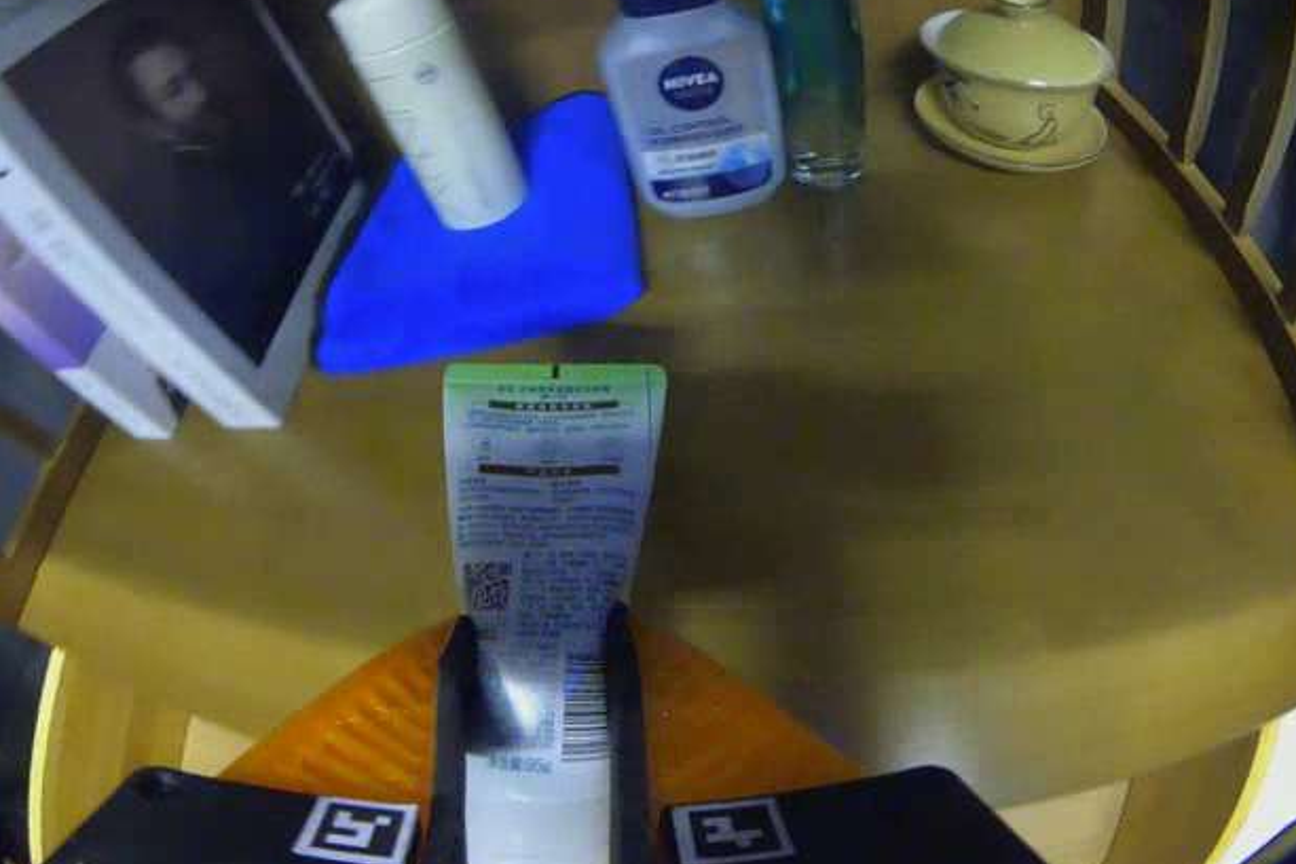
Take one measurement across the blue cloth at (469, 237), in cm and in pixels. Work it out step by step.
True size ≈ 13.0 cm
Opposite edges: (336, 272), (633, 196)
Size in pixels = √((633 − 336)² + (272 − 196)²) = 307 px
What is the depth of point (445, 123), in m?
0.255
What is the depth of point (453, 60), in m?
0.241
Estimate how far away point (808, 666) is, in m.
0.156
